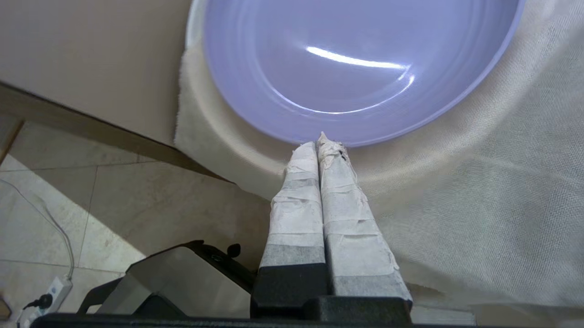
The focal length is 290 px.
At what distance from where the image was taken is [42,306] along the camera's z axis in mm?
917

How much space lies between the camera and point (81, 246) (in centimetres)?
97.4

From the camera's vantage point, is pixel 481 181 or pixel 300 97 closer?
pixel 481 181

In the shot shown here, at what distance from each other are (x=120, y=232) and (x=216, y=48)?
915 mm

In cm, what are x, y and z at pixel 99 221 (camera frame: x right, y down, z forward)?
(-64.3, 18.4, 96.9)

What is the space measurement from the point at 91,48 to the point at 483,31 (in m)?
0.252

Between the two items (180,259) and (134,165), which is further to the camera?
(134,165)

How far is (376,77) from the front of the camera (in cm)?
19.5

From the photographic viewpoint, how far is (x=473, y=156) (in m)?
0.173

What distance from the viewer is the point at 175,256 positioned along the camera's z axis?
0.511 metres

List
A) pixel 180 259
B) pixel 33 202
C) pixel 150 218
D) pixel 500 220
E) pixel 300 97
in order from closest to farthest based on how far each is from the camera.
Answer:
pixel 500 220, pixel 300 97, pixel 180 259, pixel 150 218, pixel 33 202

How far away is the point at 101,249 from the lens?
941 mm

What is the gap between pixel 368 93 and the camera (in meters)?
0.195

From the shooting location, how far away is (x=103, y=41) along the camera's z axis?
0.206 meters

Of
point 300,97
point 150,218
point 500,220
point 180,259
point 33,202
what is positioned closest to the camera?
point 500,220

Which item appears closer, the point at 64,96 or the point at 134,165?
the point at 64,96

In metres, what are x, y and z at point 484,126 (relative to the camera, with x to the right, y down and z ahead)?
(0.110, -0.023, 0.170)

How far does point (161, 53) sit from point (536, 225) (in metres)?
0.288

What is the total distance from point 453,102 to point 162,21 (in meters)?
0.224

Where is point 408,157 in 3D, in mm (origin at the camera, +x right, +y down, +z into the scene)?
(70, -5, 181)

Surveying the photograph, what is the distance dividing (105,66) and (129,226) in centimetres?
84.6

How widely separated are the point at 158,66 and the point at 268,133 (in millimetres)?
135

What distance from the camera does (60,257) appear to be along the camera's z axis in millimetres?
997
